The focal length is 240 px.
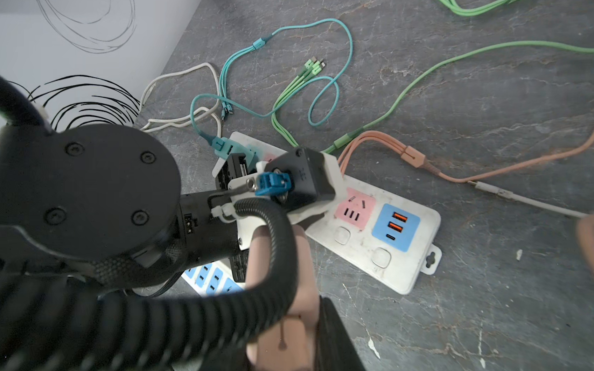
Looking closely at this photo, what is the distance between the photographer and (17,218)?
0.237 feet

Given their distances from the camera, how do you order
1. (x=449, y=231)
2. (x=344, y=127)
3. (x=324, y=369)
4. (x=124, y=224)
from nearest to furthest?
(x=324, y=369)
(x=124, y=224)
(x=449, y=231)
(x=344, y=127)

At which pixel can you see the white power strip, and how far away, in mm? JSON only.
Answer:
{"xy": [413, 259], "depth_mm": 222}

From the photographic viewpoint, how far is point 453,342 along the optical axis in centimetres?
22.0

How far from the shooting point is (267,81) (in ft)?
1.369

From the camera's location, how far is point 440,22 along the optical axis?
310 millimetres

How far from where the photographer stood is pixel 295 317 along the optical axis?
76 millimetres

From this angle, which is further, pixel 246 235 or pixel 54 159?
pixel 246 235

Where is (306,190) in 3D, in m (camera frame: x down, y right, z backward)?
(0.003, 0.005, -0.139)

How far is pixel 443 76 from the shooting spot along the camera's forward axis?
0.948ft

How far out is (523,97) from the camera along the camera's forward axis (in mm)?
250

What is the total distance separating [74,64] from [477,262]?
83.1cm

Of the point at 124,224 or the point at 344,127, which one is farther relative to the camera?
the point at 344,127

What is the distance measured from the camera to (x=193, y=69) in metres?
0.539

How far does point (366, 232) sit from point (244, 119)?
0.284 m

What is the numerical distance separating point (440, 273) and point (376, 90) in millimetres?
216

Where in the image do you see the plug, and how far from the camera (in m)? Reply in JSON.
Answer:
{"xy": [278, 346], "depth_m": 0.068}

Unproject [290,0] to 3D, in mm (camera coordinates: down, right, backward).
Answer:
(-347, -14, -457)

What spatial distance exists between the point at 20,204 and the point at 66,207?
0.012 m
